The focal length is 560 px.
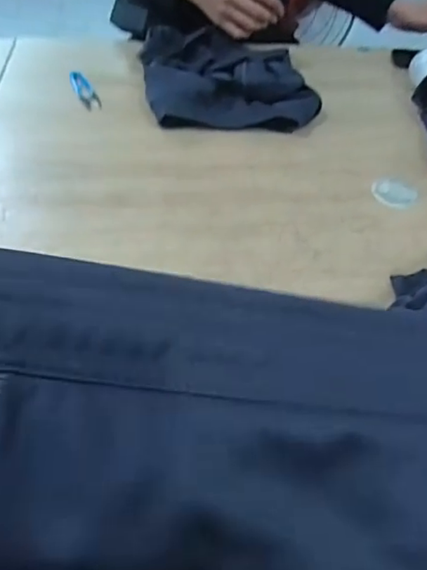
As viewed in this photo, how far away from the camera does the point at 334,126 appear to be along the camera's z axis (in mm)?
898

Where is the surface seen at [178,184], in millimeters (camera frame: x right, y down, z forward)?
(-48, -138, 756)

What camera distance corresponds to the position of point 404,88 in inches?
39.29

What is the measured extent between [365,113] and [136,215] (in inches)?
18.38

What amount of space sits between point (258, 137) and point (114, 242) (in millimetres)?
310

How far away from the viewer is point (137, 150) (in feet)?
2.656

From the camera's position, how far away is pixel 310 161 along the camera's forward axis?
817 millimetres

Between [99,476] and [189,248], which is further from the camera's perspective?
[189,248]

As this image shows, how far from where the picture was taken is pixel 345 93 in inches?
38.68

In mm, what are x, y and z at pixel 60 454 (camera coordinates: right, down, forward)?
(-42, 46, 156)

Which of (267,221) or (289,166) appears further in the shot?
(289,166)

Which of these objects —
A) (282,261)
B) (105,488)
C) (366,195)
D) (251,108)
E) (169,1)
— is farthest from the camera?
(169,1)

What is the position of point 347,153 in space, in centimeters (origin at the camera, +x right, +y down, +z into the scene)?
(20.4, -20.1, 83.9)

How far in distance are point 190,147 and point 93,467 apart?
2.331ft

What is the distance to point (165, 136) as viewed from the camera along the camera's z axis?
32.96 inches

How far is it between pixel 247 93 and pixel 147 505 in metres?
0.813

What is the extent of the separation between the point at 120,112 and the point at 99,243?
0.306 meters

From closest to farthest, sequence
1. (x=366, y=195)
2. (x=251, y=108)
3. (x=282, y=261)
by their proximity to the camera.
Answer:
1. (x=282, y=261)
2. (x=366, y=195)
3. (x=251, y=108)

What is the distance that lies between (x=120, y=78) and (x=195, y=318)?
879 millimetres

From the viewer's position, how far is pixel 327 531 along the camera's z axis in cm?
17.2

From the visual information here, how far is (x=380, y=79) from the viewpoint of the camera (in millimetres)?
1026

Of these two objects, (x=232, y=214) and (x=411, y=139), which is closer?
(x=232, y=214)

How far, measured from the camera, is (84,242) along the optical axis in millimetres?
678
